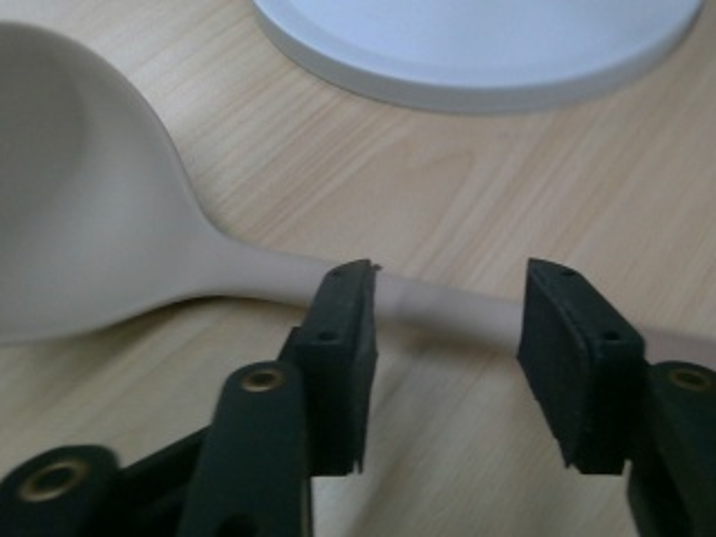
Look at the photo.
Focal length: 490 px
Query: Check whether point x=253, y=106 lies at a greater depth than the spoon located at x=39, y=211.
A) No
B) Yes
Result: B)
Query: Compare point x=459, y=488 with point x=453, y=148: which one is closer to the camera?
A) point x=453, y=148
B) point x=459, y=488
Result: B)
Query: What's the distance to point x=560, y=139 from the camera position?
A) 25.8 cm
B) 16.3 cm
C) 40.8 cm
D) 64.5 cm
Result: B)
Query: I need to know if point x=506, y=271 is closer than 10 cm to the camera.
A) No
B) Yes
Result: A)
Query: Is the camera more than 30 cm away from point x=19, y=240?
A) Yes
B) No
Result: B)
